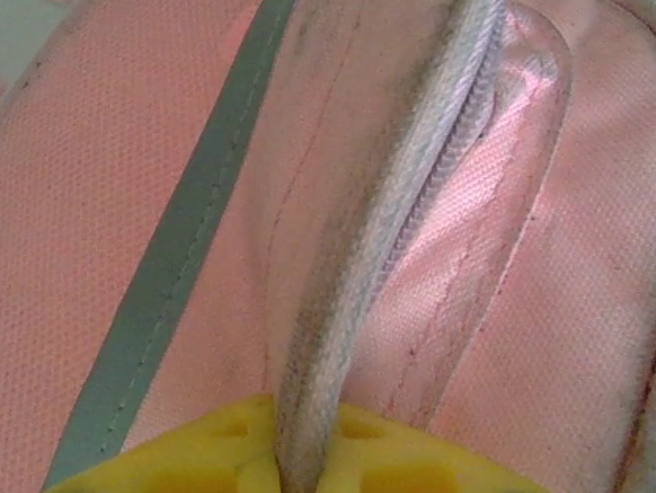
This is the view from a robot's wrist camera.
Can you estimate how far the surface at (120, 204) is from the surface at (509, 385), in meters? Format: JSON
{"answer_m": 0.086}
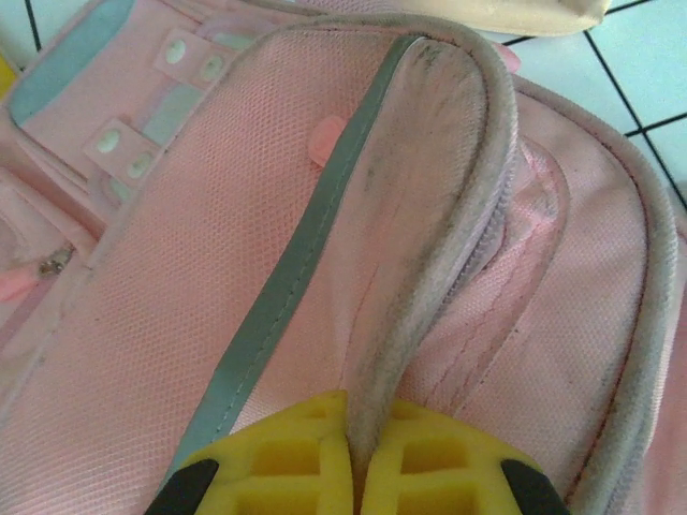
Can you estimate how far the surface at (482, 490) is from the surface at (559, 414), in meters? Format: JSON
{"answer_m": 0.039}
